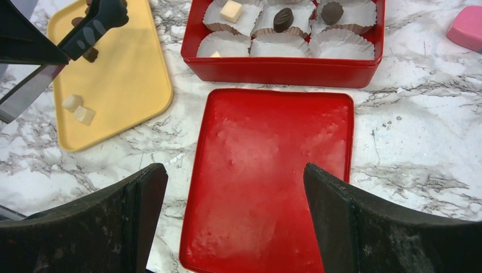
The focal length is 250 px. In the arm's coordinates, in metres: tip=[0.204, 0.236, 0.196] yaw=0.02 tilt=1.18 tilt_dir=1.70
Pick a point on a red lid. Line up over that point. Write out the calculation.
Red lid: at (271, 131)
Spot straight below the gripper: (277, 191)
Gap right in the picture ≈ -0.002 m
Gap up in the picture ≈ 0.080 m
Picture right, in the arm's axes = (cos(yaw), sin(yaw)) = (cos(0.02), sin(0.02)) = (1.000, 0.020)
Picture up, in the arm's axes = (-sin(yaw), cos(yaw)) = (-0.020, 1.000)
Move = gap right × picture right + gap up × picture up = -0.002 × (1.000, 0.020) + 0.080 × (-0.020, 1.000) = (-0.004, 0.080) m
Goal = tip + move = (0.204, 0.236) + (-0.004, 0.080) = (0.200, 0.316) m
Distance to move = √((-0.004)² + 0.080²) = 0.080 m
Lined up to begin with (within 0.02 m)? 0.080 ≥ 0.02, so no
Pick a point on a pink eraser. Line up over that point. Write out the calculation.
Pink eraser: at (464, 32)
Spot straight below the gripper: (277, 191)
Gap right in the picture ≈ 0.233 m
Gap up in the picture ≈ 0.174 m
Picture right, in the arm's axes = (cos(yaw), sin(yaw)) = (cos(0.02), sin(0.02)) = (1.000, 0.020)
Picture up, in the arm's axes = (-sin(yaw), cos(yaw)) = (-0.020, 1.000)
Move = gap right × picture right + gap up × picture up = 0.233 × (1.000, 0.020) + 0.174 × (-0.020, 1.000) = (0.230, 0.179) m
Goal = tip + move = (0.204, 0.236) + (0.230, 0.179) = (0.434, 0.415) m
Distance to move = √(0.230² + 0.179²) = 0.291 m
Lined up to begin with (within 0.02 m)? 0.291 ≥ 0.02, so no
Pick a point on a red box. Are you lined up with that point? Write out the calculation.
Red box: at (296, 71)
Spot straight below the gripper: (277, 191)
Gap right in the picture ≈ 0.038 m
Gap up in the picture ≈ 0.141 m
Picture right, in the arm's axes = (cos(yaw), sin(yaw)) = (cos(0.02), sin(0.02)) = (1.000, 0.020)
Picture up, in the arm's axes = (-sin(yaw), cos(yaw)) = (-0.020, 1.000)
Move = gap right × picture right + gap up × picture up = 0.038 × (1.000, 0.020) + 0.141 × (-0.020, 1.000) = (0.035, 0.142) m
Goal = tip + move = (0.204, 0.236) + (0.035, 0.142) = (0.239, 0.378) m
Distance to move = √(0.035² + 0.142²) = 0.146 m
Lined up (within 0.02 m)? 0.146 ≥ 0.02, so no
